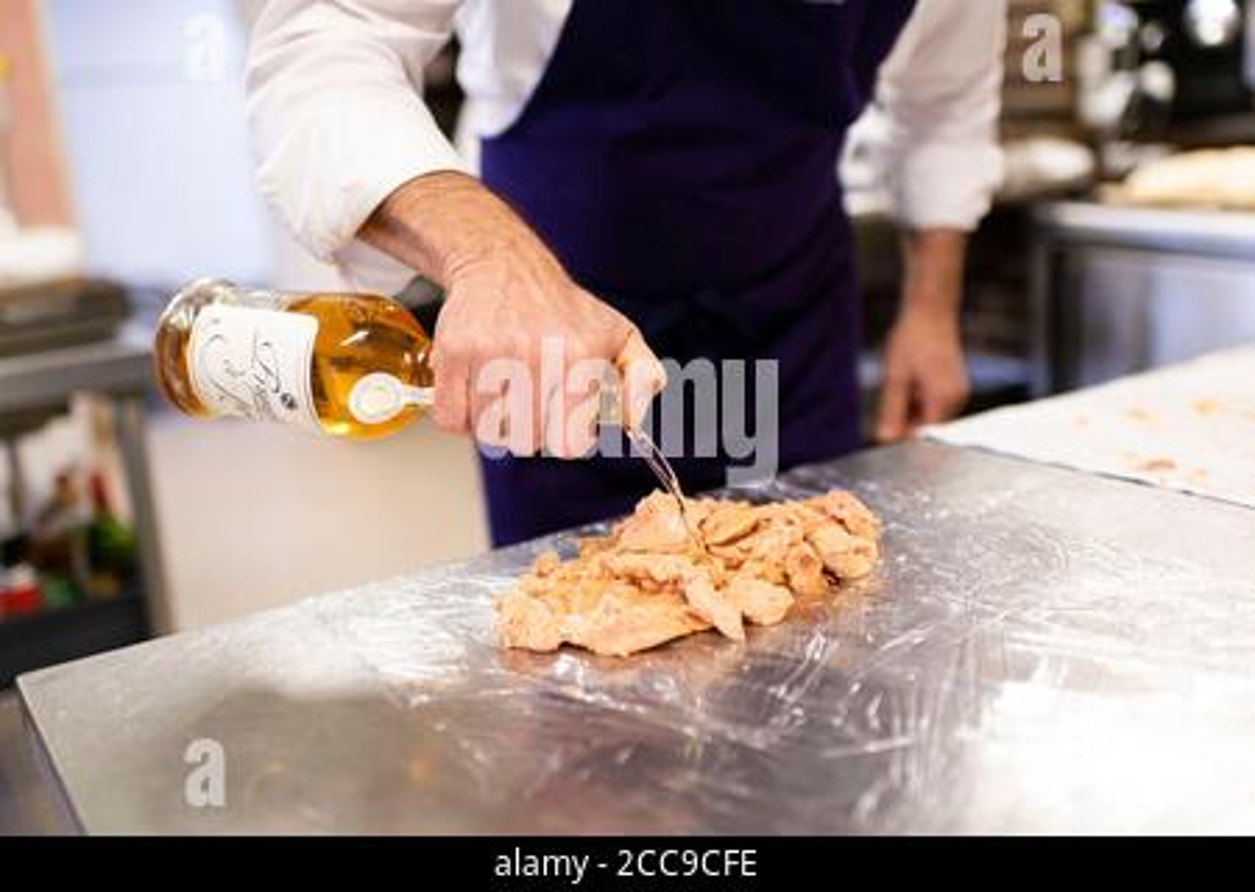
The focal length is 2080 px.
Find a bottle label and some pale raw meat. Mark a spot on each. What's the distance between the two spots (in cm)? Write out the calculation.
Bottle label: at (255, 363), depth ~ 120.0 cm
Pale raw meat: at (690, 575), depth ~ 116.3 cm
Gap in the image plane ~ 27.8 cm
Depth gap = 120.0 - 116.3 = 3.7 cm
Straight-line distance = sqrt(gap in the image plane**2 + depth gap**2) = sqrt(27.8**2 + 3.7**2) = 28.0 cm
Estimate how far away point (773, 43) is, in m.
1.516
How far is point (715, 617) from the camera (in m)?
1.143
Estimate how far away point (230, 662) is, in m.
1.148
